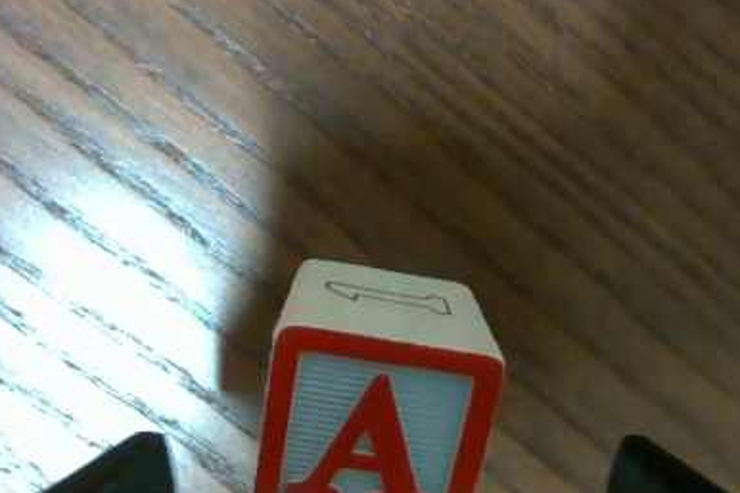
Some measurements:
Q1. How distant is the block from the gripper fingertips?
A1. 24 mm

